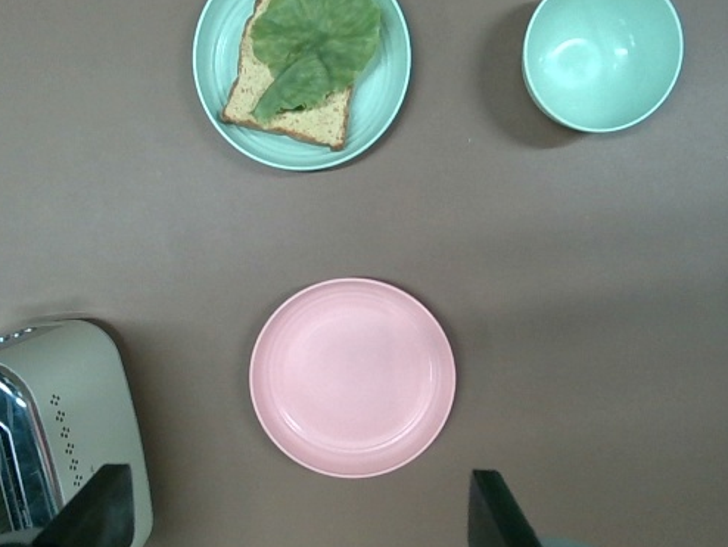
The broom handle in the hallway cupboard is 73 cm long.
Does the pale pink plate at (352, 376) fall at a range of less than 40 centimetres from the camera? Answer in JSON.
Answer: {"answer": false}
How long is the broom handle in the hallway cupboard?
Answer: 73 cm
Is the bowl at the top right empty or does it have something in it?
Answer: Empty
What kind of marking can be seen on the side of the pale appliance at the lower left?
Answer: Small clusters of dark dots
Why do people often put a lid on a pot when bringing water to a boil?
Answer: A lid traps heat so the water boils sooner.
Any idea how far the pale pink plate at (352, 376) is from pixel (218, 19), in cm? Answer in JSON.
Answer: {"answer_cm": 36.0}
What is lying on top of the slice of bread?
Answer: A green lettuce leaf
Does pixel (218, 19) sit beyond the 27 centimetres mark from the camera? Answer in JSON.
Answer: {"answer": true}
